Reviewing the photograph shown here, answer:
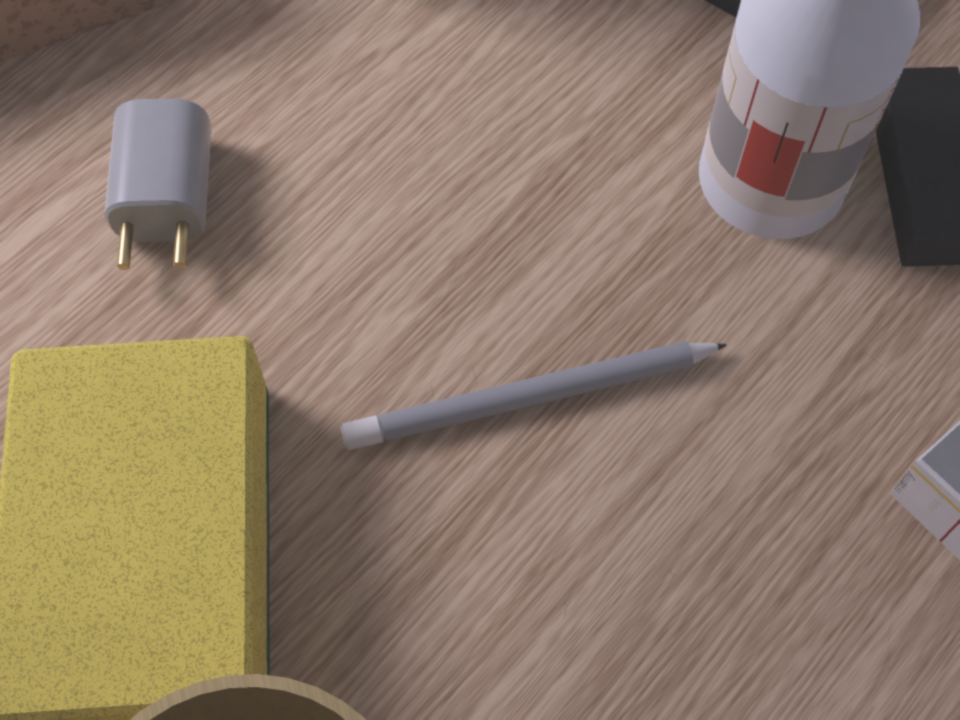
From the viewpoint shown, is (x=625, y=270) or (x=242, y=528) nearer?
(x=242, y=528)

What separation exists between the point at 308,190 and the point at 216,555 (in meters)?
0.155

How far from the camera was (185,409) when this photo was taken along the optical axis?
41.4 cm

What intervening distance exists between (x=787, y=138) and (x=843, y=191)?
0.049 meters

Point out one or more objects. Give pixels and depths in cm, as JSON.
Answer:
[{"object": "pen", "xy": [524, 393], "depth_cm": 45.0}, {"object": "block", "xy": [923, 164], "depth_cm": 48.0}]

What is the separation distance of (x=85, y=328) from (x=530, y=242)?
0.157 meters

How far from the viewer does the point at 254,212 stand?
19.31 inches

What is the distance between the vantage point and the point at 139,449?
0.408 metres

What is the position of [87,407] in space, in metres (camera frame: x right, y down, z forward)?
(-0.119, 0.014, 0.414)

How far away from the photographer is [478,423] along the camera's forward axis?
1.492 feet

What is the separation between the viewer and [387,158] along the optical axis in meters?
0.501

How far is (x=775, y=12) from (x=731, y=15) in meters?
0.131

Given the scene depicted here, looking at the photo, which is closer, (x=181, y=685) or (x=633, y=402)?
(x=181, y=685)

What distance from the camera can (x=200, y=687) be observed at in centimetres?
32.2

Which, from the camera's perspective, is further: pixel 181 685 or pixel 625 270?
pixel 625 270

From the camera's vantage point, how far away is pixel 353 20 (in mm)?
528

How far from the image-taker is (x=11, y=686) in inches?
14.85

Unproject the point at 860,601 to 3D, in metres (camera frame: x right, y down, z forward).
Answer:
(0.119, 0.076, 0.429)
